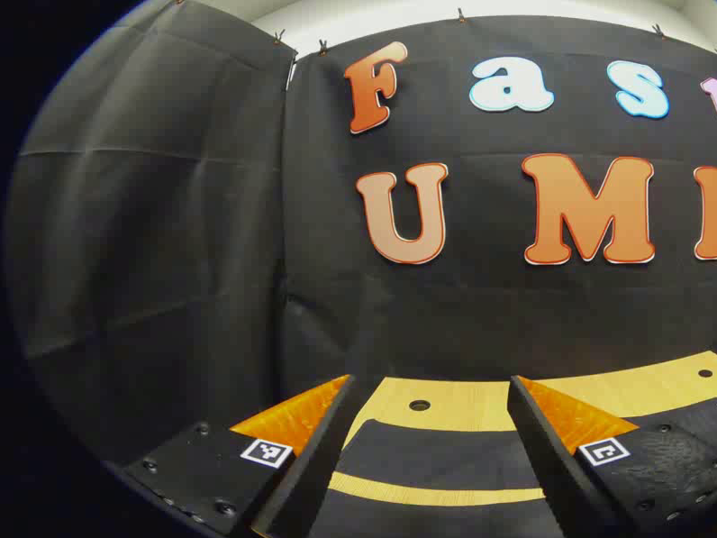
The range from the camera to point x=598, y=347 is 48.0 centimeters.
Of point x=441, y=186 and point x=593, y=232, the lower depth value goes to point x=593, y=232.
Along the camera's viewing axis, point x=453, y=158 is 61.2 centimeters out.
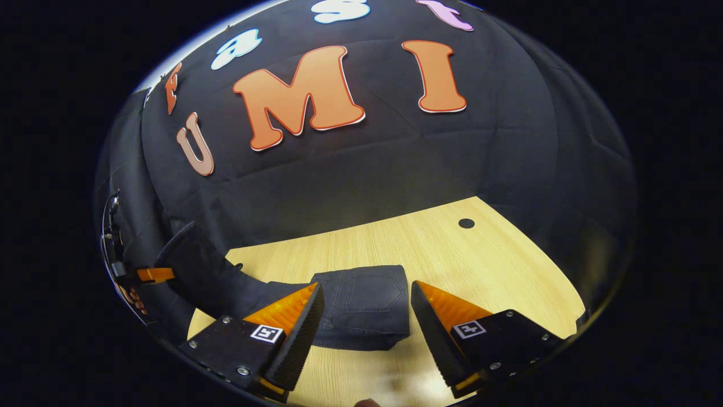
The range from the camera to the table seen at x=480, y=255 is 38.9 centimeters.
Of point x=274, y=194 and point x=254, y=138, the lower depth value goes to point x=254, y=138.
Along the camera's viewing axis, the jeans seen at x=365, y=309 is 30.2 centimeters out.
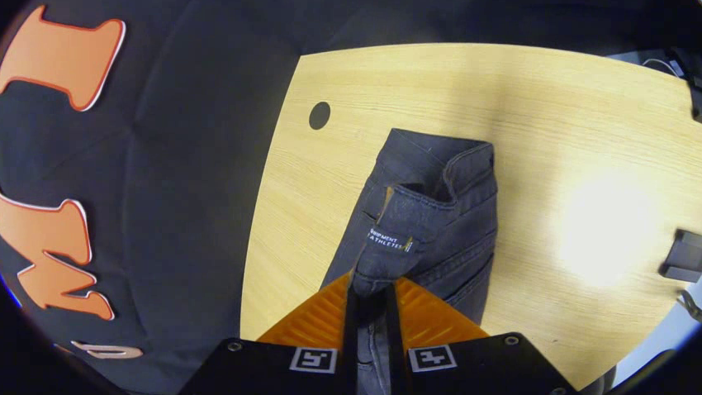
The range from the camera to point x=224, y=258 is 50.8 centimeters.
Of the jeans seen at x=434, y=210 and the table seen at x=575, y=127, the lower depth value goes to the jeans.
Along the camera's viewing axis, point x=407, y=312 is 10.6 centimeters out.
